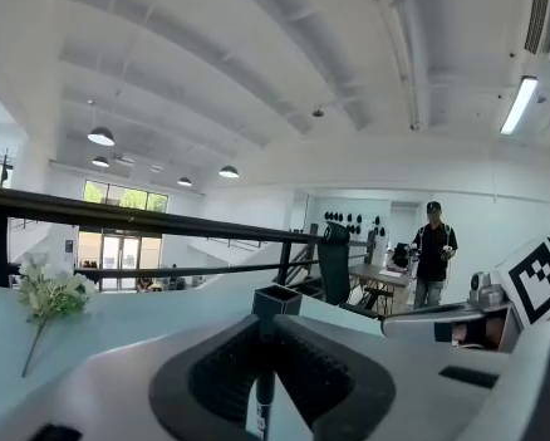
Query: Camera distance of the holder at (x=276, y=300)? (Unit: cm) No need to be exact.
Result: 41 centimetres
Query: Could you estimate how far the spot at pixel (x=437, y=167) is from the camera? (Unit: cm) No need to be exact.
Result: 314 centimetres
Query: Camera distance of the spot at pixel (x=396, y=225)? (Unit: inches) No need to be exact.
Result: 207 inches
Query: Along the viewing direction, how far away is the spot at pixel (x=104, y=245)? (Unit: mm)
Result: 5727 millimetres
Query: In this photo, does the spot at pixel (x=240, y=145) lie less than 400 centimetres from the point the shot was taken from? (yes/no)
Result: no
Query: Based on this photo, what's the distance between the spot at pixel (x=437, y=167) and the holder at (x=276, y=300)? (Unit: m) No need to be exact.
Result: 4.46 metres
